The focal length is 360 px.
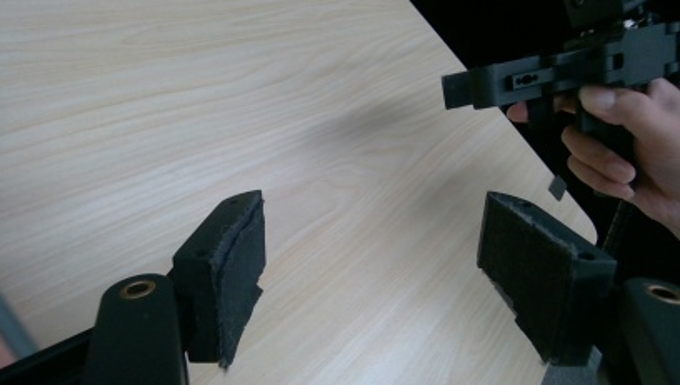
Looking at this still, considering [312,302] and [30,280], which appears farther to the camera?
[312,302]

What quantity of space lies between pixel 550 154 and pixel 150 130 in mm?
508

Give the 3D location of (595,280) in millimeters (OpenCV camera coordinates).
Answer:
(47, 16, 66)

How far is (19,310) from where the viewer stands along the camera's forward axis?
174mm

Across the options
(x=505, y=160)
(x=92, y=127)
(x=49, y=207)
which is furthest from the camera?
(x=505, y=160)

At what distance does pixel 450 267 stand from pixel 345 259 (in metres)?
0.107

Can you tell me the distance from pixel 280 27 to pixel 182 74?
0.414ft

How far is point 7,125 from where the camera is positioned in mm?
209

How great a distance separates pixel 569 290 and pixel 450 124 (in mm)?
384

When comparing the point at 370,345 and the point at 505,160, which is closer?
the point at 370,345

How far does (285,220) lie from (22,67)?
19.3 centimetres

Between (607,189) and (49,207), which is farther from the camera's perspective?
(607,189)

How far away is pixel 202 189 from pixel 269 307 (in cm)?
9.1

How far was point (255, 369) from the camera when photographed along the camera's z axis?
0.695 ft

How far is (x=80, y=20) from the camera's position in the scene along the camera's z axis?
0.261 meters

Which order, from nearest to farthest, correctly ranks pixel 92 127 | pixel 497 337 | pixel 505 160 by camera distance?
pixel 92 127, pixel 497 337, pixel 505 160

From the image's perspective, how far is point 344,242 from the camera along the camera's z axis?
28.1 centimetres

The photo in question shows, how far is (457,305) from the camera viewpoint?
306 mm

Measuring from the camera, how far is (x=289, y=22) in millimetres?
373

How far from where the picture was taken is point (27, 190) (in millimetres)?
199

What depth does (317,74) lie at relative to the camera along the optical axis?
35.7 cm

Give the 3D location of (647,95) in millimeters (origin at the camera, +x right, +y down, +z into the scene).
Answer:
(198, -62, 230)

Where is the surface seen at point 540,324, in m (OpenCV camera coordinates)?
(0.042, 0.027, 0.075)
